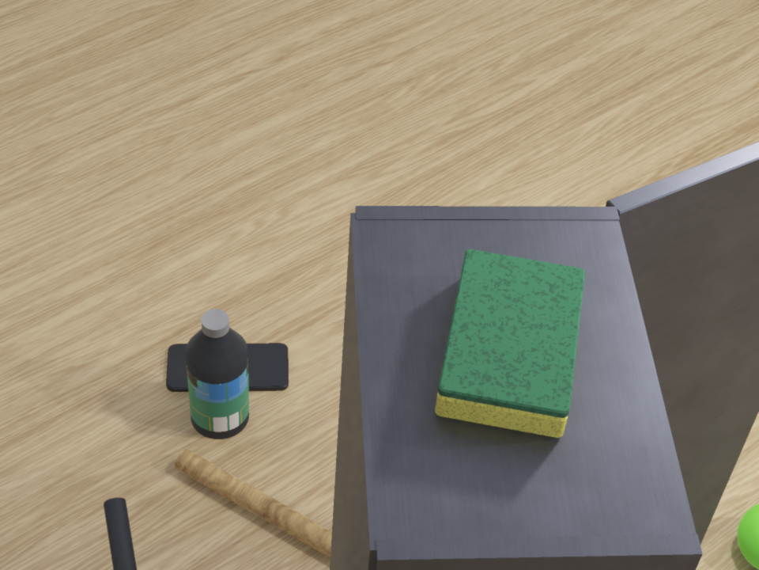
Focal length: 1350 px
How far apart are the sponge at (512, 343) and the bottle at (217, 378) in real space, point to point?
2.5 feet
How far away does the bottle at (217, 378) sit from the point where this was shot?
4.8 feet
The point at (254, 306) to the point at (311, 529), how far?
1.1 feet
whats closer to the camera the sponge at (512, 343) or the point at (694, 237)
the sponge at (512, 343)
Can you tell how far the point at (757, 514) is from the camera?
4.8 feet
